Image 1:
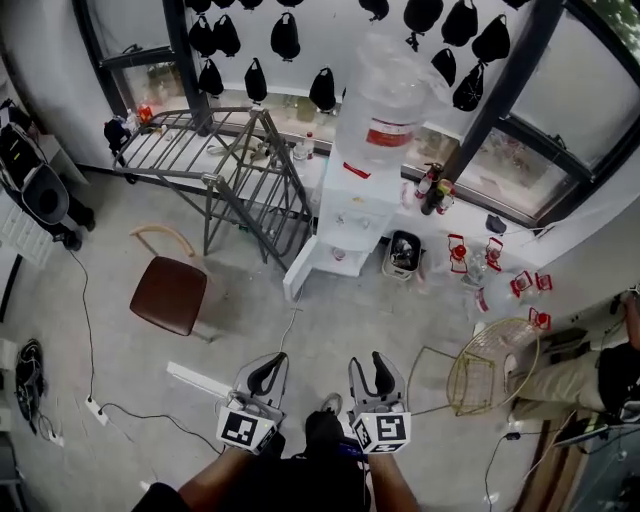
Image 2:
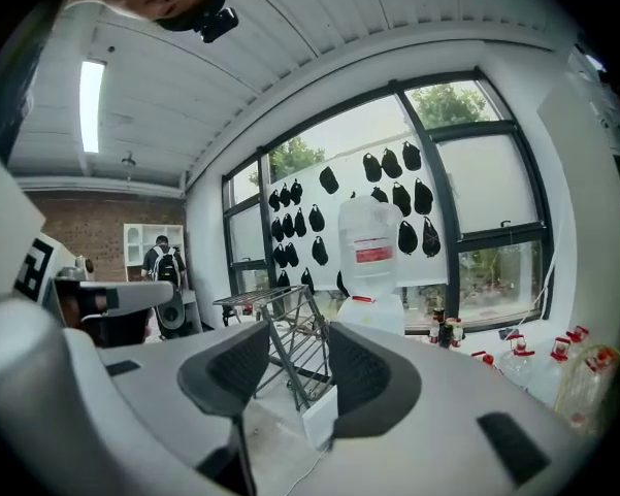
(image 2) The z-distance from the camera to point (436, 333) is 2.7 ft.
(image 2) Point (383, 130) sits 3.6 ft from the camera.
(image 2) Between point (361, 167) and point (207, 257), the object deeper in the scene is point (207, 257).
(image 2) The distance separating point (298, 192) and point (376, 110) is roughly 3.6 ft.
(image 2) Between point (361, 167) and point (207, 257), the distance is 7.3 ft.
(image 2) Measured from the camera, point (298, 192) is 5.1 ft away.
